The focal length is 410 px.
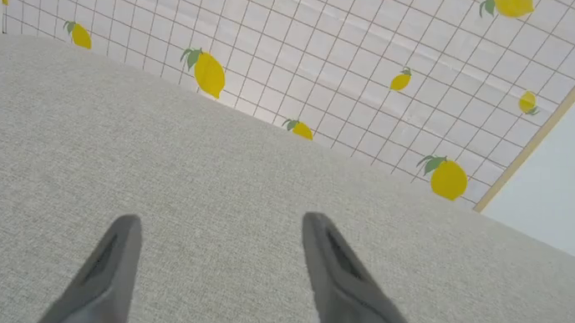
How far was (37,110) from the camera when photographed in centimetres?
28.3

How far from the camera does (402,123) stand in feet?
2.903

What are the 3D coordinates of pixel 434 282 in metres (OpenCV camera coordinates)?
(0.098, 0.083, 0.299)

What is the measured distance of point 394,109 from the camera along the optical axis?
87.6 cm

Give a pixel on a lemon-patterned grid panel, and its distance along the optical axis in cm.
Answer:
[298,20], 82.9 cm

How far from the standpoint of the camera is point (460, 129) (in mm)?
875

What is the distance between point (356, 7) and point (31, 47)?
588 mm

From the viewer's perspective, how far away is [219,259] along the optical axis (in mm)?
230

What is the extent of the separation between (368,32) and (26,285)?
76.7 centimetres

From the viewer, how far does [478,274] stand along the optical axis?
1.101 feet

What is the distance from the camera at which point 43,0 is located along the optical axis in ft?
2.819

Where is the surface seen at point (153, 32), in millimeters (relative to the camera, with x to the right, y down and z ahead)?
(-285, -278, 867)

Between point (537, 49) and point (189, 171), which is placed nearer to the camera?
point (189, 171)

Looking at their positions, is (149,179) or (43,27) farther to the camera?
(43,27)

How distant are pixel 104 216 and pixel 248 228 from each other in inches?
3.59

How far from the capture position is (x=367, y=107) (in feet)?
2.890

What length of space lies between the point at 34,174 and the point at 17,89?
116 mm

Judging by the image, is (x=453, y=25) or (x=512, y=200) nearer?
(x=453, y=25)
